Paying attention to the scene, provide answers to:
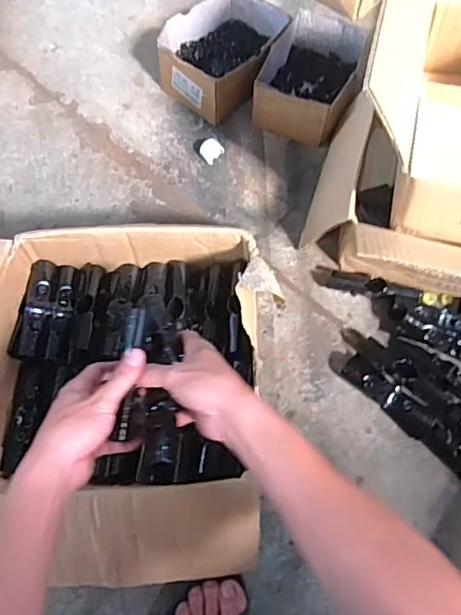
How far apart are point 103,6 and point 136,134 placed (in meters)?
0.331

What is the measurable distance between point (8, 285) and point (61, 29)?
60.1cm

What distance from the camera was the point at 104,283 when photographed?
74.0cm

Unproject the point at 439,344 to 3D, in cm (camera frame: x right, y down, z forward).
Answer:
(28.1, 4.7, 72.4)

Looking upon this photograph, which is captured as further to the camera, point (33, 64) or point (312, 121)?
point (33, 64)

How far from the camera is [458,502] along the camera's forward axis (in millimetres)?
678

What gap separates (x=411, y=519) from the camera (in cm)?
67.9

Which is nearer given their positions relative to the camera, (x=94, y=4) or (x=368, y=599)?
(x=368, y=599)

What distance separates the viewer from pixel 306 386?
0.739m

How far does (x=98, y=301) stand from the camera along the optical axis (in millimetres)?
724

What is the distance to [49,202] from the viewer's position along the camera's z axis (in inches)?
33.57

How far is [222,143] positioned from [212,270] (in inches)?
10.84

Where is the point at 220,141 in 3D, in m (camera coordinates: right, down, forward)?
(-0.018, -0.284, 0.889)

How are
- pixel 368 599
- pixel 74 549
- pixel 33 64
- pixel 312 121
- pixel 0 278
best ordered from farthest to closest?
pixel 33 64
pixel 312 121
pixel 0 278
pixel 74 549
pixel 368 599

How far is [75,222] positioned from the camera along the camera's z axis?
84.2cm

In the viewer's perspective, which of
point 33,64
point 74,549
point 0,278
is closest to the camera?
point 74,549

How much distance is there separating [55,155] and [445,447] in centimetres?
73.6

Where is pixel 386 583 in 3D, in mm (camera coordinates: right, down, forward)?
(100, 174, 363)

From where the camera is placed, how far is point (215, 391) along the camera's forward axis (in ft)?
1.578

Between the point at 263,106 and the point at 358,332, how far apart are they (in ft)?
1.282

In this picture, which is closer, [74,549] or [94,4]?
[74,549]

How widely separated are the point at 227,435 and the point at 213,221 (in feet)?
1.437

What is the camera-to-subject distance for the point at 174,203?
0.849m
